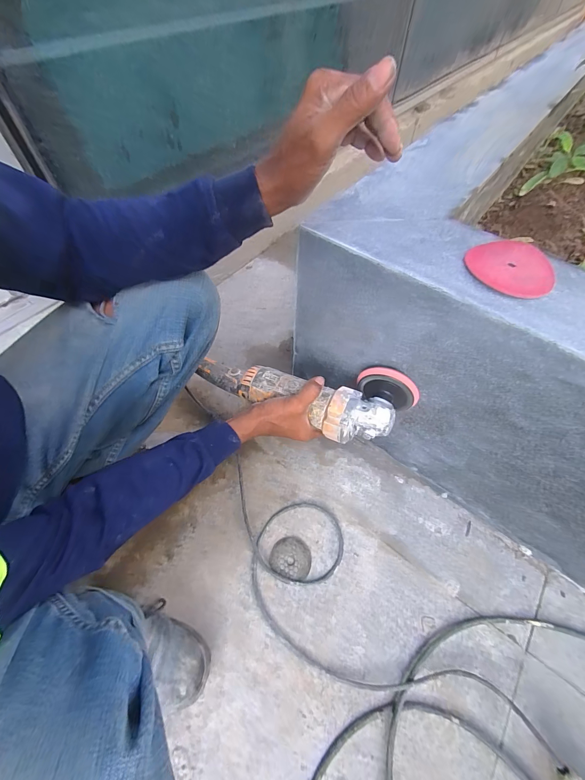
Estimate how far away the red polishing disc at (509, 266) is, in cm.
35.9
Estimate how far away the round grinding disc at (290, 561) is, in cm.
55.7
